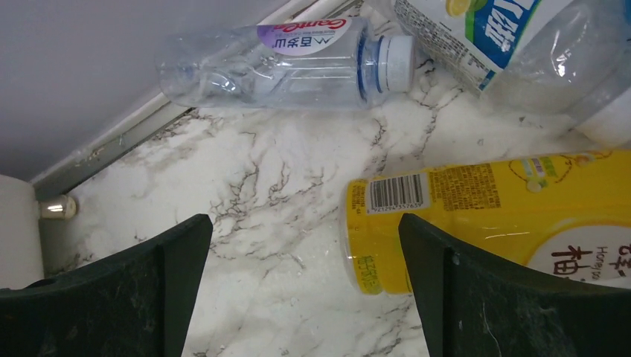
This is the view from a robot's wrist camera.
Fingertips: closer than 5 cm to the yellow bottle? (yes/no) No
